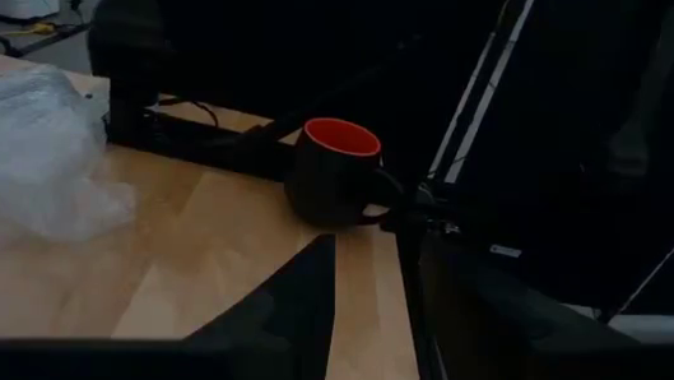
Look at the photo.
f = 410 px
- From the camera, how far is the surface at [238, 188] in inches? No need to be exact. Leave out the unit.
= 20
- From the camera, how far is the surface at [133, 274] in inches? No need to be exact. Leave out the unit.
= 14
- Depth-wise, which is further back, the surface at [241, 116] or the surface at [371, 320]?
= surface at [241, 116]
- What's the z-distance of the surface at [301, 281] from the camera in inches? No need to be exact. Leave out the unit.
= 3
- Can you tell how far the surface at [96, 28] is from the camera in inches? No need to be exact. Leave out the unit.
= 17
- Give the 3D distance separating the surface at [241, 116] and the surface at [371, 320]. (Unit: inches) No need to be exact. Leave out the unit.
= 17
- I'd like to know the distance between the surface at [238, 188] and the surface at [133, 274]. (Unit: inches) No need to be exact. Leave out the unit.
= 7
